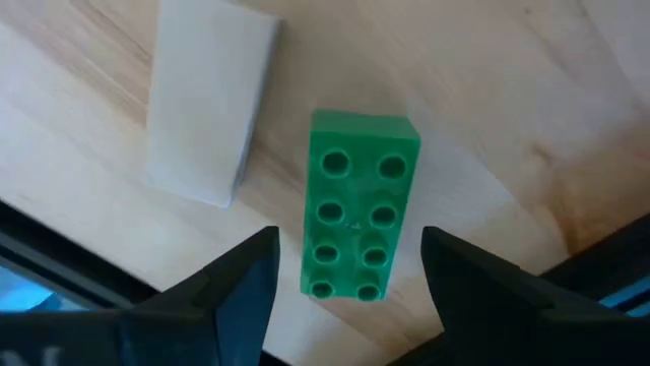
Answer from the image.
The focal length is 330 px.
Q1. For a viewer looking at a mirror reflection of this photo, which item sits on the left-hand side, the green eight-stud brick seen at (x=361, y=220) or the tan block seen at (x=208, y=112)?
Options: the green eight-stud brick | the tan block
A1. the green eight-stud brick

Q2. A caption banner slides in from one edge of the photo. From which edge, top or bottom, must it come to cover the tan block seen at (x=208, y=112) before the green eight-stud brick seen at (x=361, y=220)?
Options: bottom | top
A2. top

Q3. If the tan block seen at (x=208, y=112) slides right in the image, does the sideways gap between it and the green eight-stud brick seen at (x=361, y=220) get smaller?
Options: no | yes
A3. yes

